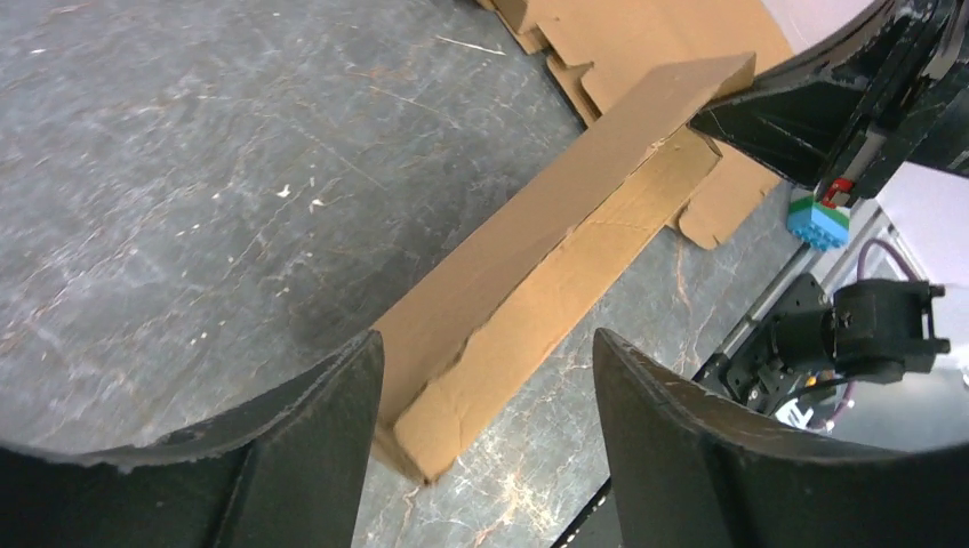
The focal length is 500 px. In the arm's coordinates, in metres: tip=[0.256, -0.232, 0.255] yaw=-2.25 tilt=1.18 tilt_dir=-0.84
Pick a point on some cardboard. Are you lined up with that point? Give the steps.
Cardboard: at (479, 322)
Where the gripper would land, going straight down: (433, 357)
Offset right in the picture: about 0.019 m
Offset up in the picture: about 0.015 m
Picture right, in the arm's axes = (cos(yaw), sin(yaw)) = (cos(-2.25), sin(-2.25)) = (-0.628, -0.778)
Picture up, in the arm's axes = (-sin(yaw), cos(yaw)) = (0.778, -0.628)
Move = offset right * picture right + offset up * picture up = 0.019 * (-0.628, -0.778) + 0.015 * (0.778, -0.628) = (0.000, -0.024) m
New position = tip + move = (0.256, -0.232) + (0.000, -0.024) = (0.256, -0.256) m
Length of the move = sqrt(0.000^2 + (-0.024)^2) = 0.024 m
Lined up (within 0.02 m)? 0.024 >= 0.02, so no
